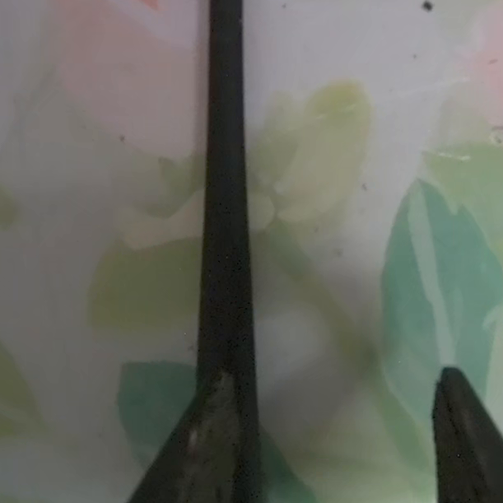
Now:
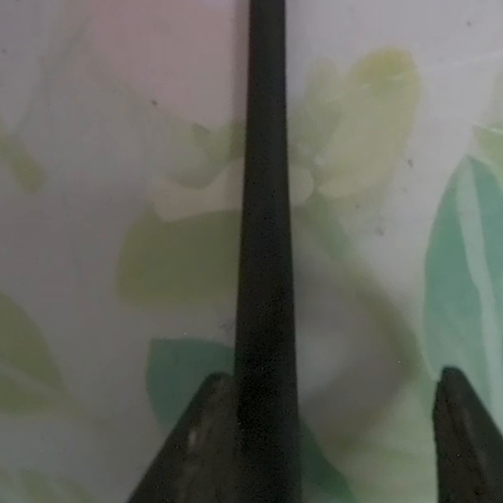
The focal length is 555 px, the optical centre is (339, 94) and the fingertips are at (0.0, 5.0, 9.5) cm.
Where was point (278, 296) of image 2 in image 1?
[241, 316]
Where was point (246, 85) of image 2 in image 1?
[207, 118]
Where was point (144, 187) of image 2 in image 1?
[113, 218]
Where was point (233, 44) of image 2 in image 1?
[195, 81]
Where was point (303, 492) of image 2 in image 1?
out of view
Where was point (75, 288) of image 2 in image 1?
[48, 316]
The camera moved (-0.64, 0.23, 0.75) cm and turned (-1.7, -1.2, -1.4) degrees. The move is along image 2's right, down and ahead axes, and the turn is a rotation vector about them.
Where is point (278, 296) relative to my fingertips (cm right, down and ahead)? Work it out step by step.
Match in image 1: (241, 316)
Lens distortion: small
Corrected for the turn = (241, 316) rotated by (1.7, 1.2, 1.4) degrees = (249, 294)
Shift in x = 249 - 278 = -29 px
Pixels from centre = 249 - 339 = -90 px
Depth = (focal length * move right - pixels from centre * move ahead) / shift = (555 * (-0.64) - (-90) * 0.75) / (-29) = (-355.2 - (-67.5)) / (-29) = -287.7 / (-29) = 9.9 cm
Right of the camera ~ -1.1 cm
Down from the camera ~ 3.4 cm
Offset = (right, down, depth) - fingertips = (-1.1, 3.4, 9.9) - (0.0, 5.0, 9.5) = (-1.1, -1.6, 0.4) cm
Is that point where the fingertips would close? maybe
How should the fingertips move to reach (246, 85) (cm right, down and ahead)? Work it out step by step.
Match in image 1: (207, 118)
Lens distortion: small
Corrected for the turn = (207, 118) rotated by (1.7, 1.2, 1.4) degrees = (219, 98)
Shift in x = 219 - 246 = -27 px
Pixels from centre = 219 - 339 = -120 px
Depth = (focal length * move right - pixels from centre * move ahead) / shift = (555 * (-0.64) - (-120) * 0.75) / (-27) = (-355.2 - (-90)) / (-27) = -265.2 / (-27) = 9.8 cm
Right of the camera = (x - centre x) * depth / focal length = (246 - 339) * 9.8 / 555 = -1.6 cm
Down from the camera = (y - centre y) * depth / focal length = (85 - 94) * 9.8 / 555 = -0.2 cm
Offset = (right, down, depth) - fingertips = (-1.6, -0.2, 9.8) - (0.0, 5.0, 9.5) = (-1.6, -5.2, 0.3) cm
Is that point where the fingertips would close? no
